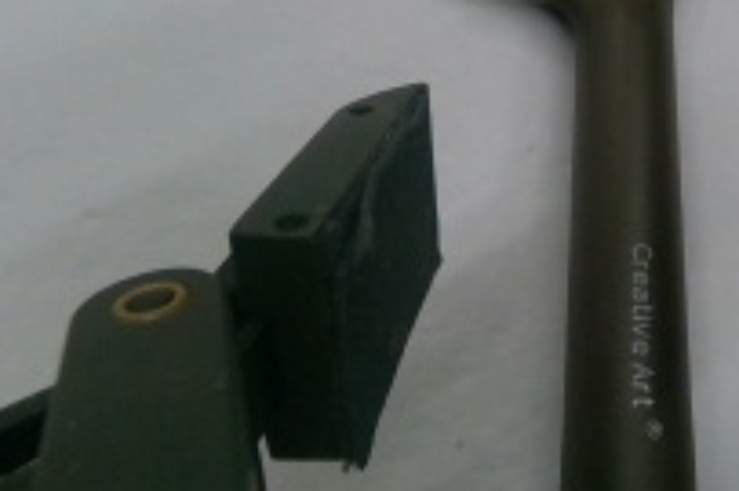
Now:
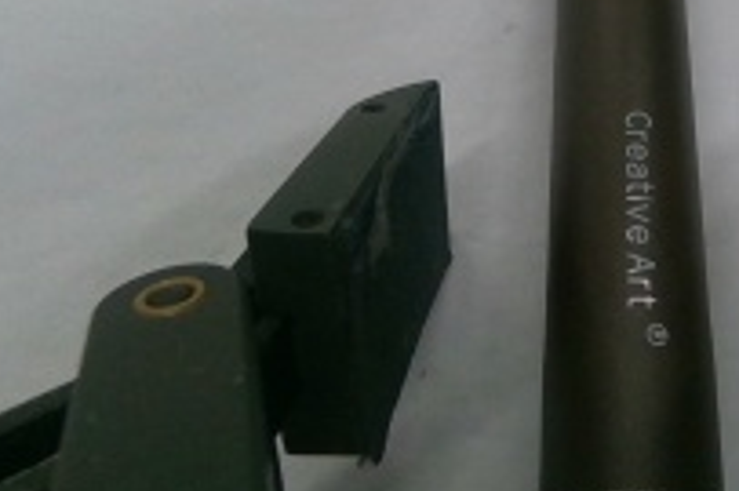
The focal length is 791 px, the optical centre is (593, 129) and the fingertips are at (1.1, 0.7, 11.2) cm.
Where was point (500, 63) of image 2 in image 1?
[522, 179]
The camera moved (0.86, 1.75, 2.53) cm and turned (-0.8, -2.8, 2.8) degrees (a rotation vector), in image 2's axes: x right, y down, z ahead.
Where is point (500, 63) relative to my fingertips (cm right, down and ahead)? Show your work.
Match in image 1: (522, 179)
Lens distortion: small
Corrected for the turn = (522, 179) rotated by (0.8, 2.8, -2.8) degrees = (563, 170)
Disparity in y = 170 - 63 = 107 px
Pixels from centre = 170 - 129 = 41 px
Depth = (focal length * move down - pixels from centre * move ahead) / disparity = (791 * 1.75 - 41 * 2.53) / 107 = (1384.25 - 103.73) / 107 = 1280.52 / 107 = 12.0 cm
Right of the camera = (x - centre x) * depth / focal length = (500 - 593) * 12.0 / 791 = -1.4 cm
Down from the camera = (y - centre y) * depth / focal length = (63 - 129) * 12.0 / 791 = -1.0 cm
From the fingertips = (right, down, depth) - fingertips = (-1.4, -1.0, 12.0) - (1.1, 0.7, 11.2) = (-2.5, -1.7, 0.8) cm
Is that point where the fingertips would close? maybe
